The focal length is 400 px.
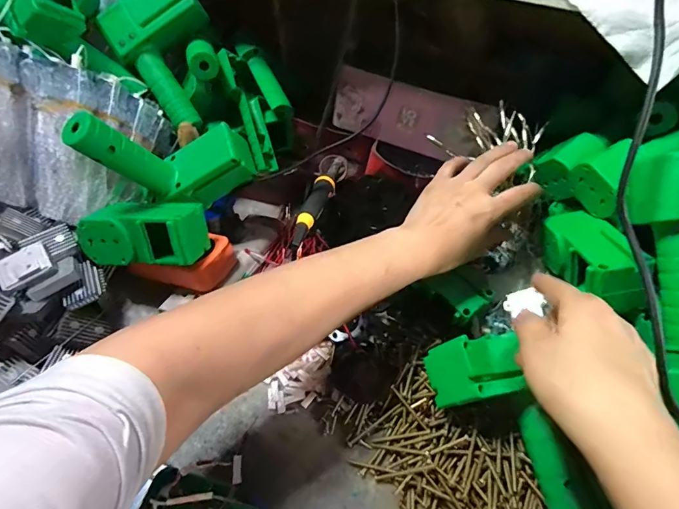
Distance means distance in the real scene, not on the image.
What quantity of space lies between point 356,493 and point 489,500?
11.0cm

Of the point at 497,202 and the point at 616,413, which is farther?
the point at 497,202

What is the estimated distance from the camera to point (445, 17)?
1.821ft

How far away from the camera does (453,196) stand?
0.368m

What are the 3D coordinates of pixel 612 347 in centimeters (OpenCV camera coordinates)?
(14.3, 4.9, 21.1)

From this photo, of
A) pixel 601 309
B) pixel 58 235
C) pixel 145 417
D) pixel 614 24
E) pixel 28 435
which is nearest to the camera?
pixel 28 435

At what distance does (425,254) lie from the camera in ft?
1.150

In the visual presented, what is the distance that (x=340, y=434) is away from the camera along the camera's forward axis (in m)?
0.377

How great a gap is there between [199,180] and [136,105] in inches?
4.85

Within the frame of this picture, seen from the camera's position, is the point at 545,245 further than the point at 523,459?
Yes

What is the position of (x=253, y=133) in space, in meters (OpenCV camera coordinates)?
(-0.107, -0.150, 0.494)

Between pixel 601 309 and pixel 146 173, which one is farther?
pixel 146 173

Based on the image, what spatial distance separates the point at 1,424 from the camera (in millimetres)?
177

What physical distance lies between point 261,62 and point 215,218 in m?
0.213

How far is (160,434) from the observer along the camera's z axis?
216 mm

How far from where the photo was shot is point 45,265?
38.1cm

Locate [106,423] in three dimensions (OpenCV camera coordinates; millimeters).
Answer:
(-114, 83, 195)

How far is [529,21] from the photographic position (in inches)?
22.58

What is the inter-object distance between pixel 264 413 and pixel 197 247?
6.98 inches

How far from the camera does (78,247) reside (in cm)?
41.0

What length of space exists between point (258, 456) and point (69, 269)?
0.840 ft

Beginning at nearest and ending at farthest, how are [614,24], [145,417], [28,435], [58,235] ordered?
[28,435] < [145,417] < [614,24] < [58,235]

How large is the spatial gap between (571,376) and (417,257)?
15.7 cm
